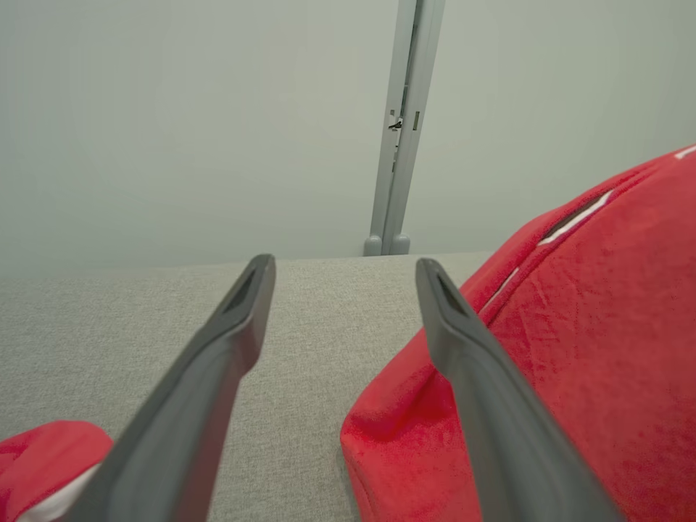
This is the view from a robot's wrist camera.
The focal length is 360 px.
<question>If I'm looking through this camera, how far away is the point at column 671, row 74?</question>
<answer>0.700 m</answer>
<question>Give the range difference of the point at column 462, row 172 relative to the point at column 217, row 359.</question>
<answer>0.651 m</answer>
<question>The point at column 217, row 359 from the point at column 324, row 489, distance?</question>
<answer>0.165 m</answer>
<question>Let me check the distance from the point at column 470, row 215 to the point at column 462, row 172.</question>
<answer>0.107 m</answer>
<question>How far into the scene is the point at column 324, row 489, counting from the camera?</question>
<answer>0.198 m</answer>
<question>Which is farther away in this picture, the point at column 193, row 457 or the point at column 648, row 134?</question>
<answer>the point at column 648, row 134</answer>
